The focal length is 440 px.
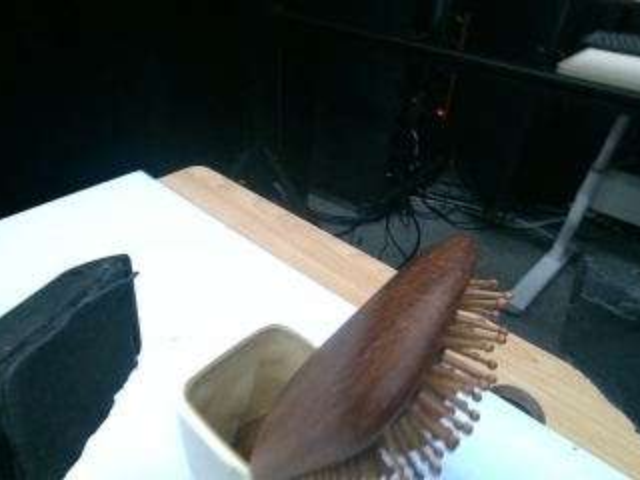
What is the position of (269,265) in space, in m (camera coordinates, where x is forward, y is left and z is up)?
(0.477, 0.056, -0.027)

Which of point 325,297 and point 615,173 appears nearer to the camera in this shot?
point 325,297

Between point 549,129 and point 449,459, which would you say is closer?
point 449,459

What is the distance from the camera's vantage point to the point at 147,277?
0.447 meters

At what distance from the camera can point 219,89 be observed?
1.382 metres

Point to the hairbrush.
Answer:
(379,361)

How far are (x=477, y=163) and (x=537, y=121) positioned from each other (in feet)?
1.097

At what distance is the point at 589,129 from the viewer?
1523 mm

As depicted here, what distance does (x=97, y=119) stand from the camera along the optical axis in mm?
1113

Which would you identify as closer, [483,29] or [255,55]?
[255,55]

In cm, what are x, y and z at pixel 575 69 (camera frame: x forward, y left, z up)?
(97.0, -56.6, 38.0)

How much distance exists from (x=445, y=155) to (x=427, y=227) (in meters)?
0.430

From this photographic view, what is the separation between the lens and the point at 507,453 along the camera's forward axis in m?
0.322

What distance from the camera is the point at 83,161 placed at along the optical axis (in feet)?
3.717

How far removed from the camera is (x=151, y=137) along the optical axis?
1264mm

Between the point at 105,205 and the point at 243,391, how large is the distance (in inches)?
14.86

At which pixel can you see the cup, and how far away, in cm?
(233,405), 27.4 cm

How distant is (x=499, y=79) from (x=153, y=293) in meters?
0.836

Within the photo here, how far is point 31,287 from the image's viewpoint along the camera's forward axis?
0.423m
